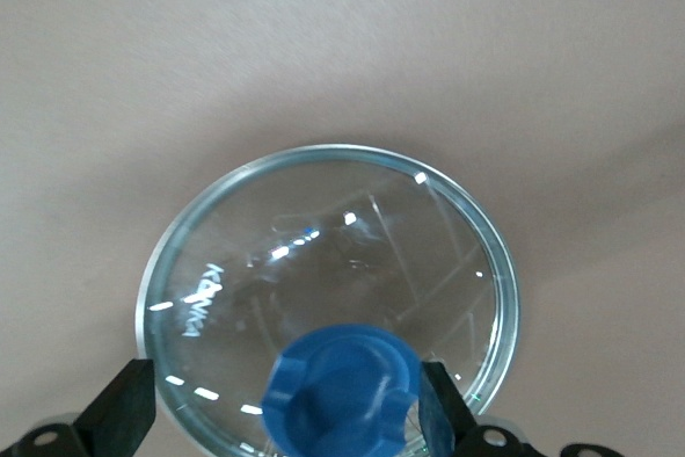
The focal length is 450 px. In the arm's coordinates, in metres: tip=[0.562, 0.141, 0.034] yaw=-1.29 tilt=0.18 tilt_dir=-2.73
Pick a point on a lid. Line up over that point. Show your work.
Lid: pixel (320, 236)
Spot straight below the gripper: (289, 369)
Error right in the picture ≈ 0.013 m
Error up in the picture ≈ 0.036 m
Picture right, in the arm's axes = (cos(yaw), sin(yaw)) = (cos(-1.29), sin(-1.29)) = (0.277, -0.961)
Picture up, in the arm's axes = (-sin(yaw), cos(yaw)) = (0.961, 0.277)
Move = error right × picture right + error up × picture up = 0.013 × (0.277, -0.961) + 0.036 × (0.961, 0.277) = (0.038, -0.003) m
New position = tip + move = (0.562, 0.141) + (0.038, -0.003) = (0.600, 0.138) m
Distance to move = √(0.038² + (-0.003)²) = 0.038 m
Lined up already (within 0.02 m)? 0.038 ≥ 0.02, so no
